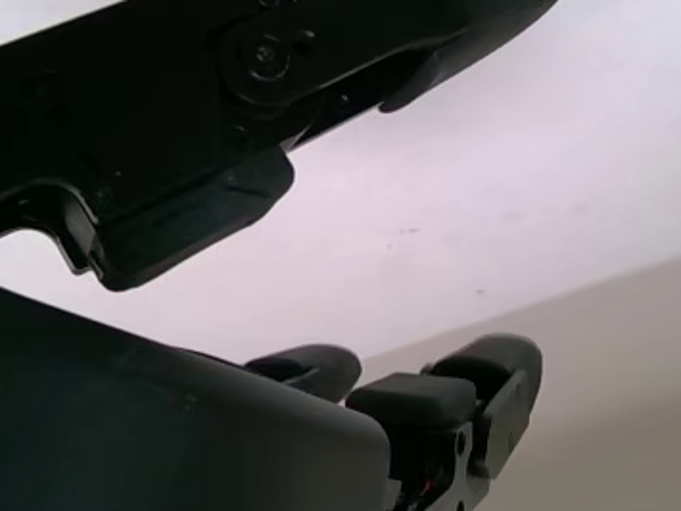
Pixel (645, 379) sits 666 mm from the camera.
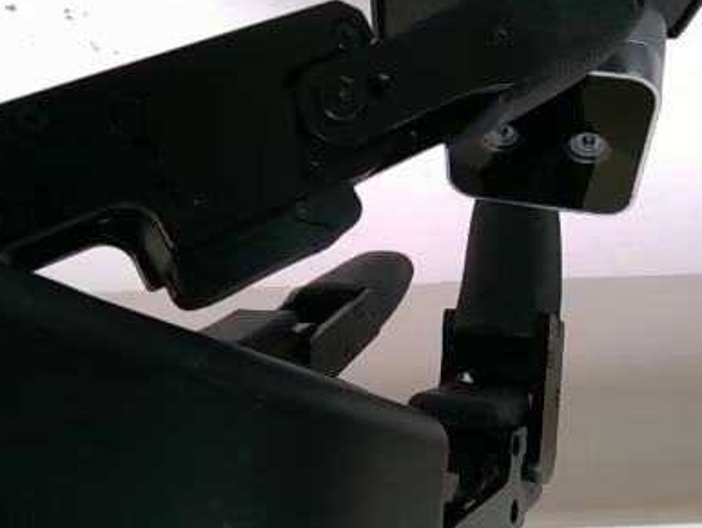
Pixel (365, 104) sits 88 mm from the camera.
